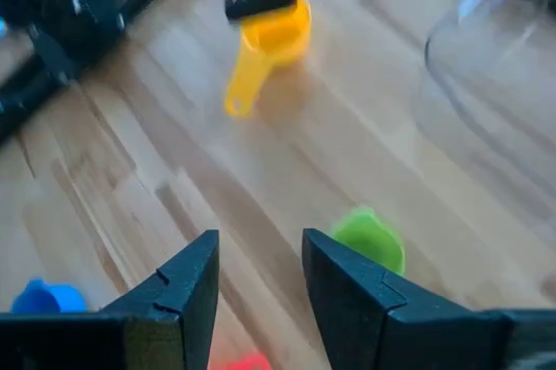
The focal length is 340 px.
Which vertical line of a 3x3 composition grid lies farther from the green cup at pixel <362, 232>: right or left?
left

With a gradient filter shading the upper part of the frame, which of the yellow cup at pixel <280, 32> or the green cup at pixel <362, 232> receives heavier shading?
the yellow cup

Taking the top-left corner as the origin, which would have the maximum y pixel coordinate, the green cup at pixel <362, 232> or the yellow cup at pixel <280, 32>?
the green cup

